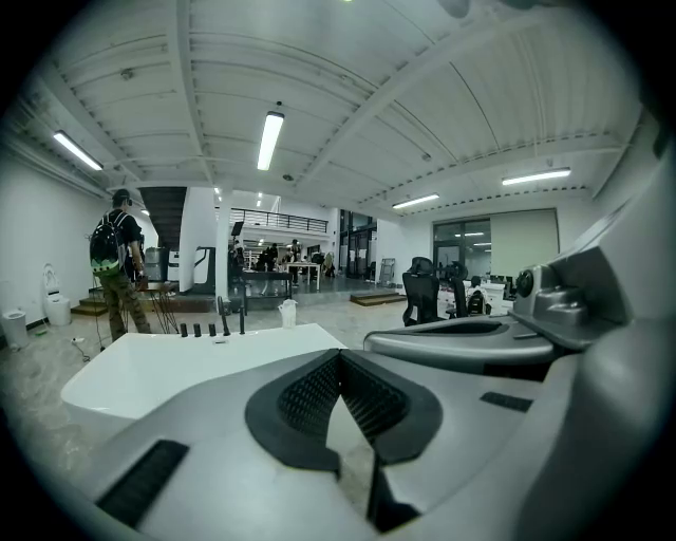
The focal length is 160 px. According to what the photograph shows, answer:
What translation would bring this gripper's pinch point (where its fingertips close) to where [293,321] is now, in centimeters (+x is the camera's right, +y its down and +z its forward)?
(-33.4, 33.5, 104.3)

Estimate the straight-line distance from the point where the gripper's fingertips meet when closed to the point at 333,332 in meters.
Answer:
2.547

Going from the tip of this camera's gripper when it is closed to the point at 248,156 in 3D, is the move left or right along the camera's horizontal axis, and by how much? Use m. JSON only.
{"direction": "left", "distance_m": 1.534}

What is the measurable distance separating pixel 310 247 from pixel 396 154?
179.81 inches

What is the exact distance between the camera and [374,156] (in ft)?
7.526

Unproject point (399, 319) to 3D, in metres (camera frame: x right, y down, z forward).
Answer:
(1.325, 1.027, 3.119)

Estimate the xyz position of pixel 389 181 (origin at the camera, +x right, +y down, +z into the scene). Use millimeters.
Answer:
(1134, -1917, 3065)

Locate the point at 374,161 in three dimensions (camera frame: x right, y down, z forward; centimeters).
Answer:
(66.2, -190.0, 241.1)

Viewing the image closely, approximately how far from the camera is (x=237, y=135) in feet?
5.510

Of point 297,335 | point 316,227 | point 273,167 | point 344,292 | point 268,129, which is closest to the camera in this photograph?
point 297,335

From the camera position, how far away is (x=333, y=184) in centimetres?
339.2

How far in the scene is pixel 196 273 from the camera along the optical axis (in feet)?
9.515

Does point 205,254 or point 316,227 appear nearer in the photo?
point 205,254

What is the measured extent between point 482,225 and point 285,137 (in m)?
5.214

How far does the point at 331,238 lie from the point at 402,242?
2.678 metres

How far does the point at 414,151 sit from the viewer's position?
6.567 ft

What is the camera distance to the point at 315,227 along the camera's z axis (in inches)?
239.80

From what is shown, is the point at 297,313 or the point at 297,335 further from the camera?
the point at 297,313

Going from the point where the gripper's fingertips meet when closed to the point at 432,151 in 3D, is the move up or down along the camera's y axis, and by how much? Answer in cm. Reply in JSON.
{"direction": "up", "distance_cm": 189.6}

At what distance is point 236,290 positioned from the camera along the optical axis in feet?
10.573

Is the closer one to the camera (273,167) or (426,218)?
(273,167)

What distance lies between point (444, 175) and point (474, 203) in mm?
1983

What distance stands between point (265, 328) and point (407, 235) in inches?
197.83

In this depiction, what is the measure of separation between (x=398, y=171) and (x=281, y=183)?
2.539 meters

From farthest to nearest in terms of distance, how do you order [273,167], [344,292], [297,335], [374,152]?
[344,292], [273,167], [374,152], [297,335]

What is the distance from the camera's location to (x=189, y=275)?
2841mm

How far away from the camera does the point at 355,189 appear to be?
11.826 feet
